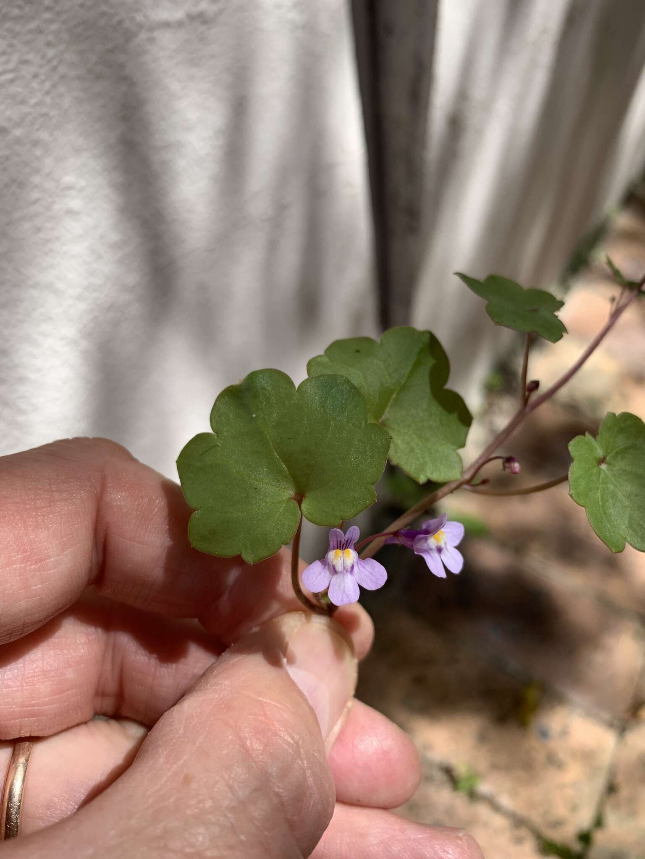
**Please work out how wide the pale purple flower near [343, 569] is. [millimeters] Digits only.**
10

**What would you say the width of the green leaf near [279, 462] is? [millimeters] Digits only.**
27

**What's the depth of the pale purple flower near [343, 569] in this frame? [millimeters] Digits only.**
144

